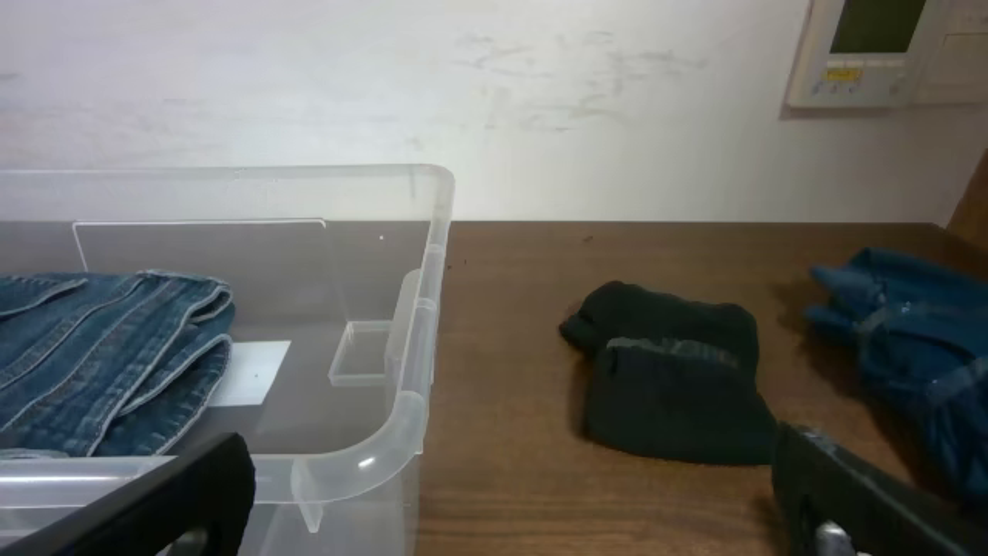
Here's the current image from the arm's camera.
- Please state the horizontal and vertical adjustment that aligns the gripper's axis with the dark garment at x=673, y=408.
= right 0.112 m; down 0.130 m
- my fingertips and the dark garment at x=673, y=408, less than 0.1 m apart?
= no
